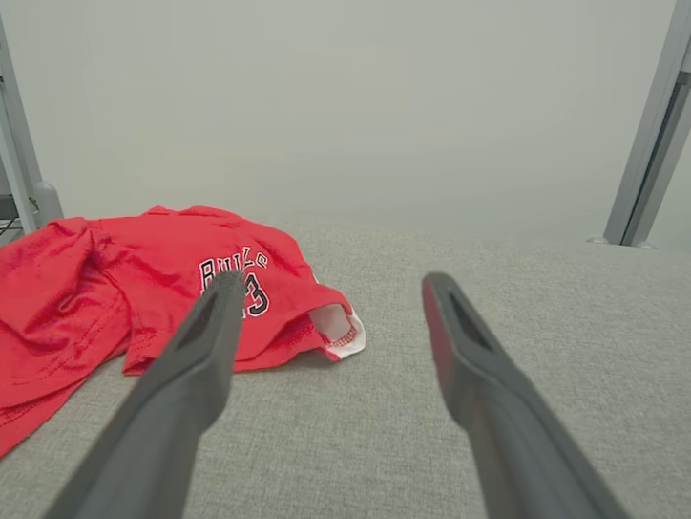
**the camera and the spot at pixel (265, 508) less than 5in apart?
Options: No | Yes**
No

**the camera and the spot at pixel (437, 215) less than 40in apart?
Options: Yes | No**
Yes

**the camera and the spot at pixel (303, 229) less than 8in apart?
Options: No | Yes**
No

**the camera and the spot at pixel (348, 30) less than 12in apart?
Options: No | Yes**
No

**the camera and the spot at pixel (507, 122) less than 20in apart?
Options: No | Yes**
No

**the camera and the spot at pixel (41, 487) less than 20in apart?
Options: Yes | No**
Yes

